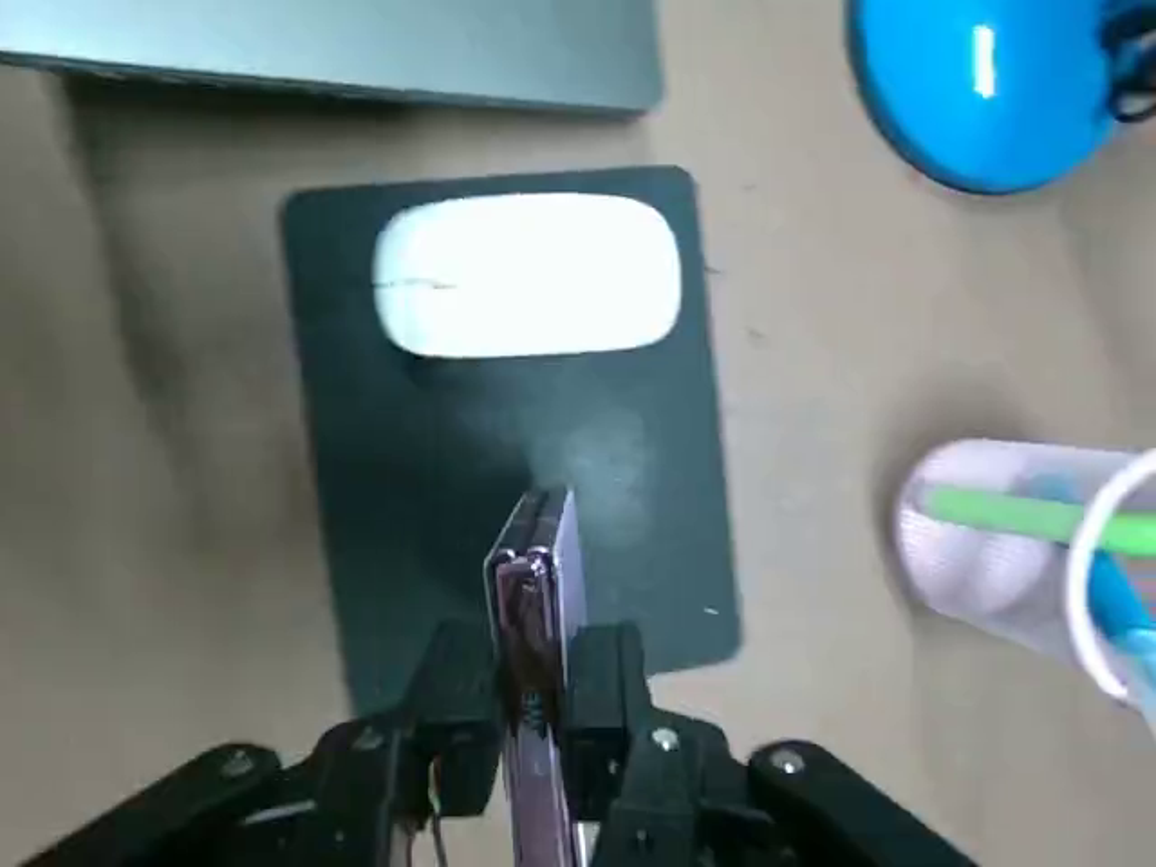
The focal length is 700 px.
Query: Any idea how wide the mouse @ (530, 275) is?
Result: approximately 5.7 cm
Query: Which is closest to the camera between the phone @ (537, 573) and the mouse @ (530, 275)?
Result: the phone
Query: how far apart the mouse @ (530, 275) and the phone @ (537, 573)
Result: approximately 14.7 cm
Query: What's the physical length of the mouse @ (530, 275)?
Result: approximately 11.5 cm
